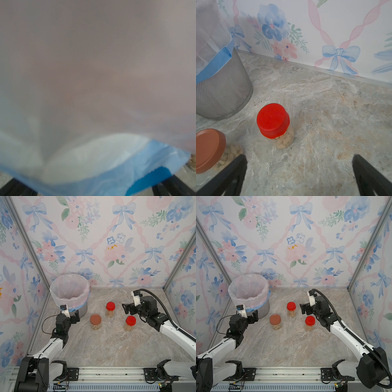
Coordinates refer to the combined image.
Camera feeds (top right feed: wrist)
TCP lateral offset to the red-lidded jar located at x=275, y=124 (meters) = 0.056 left
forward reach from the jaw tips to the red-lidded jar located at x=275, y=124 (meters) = 0.120
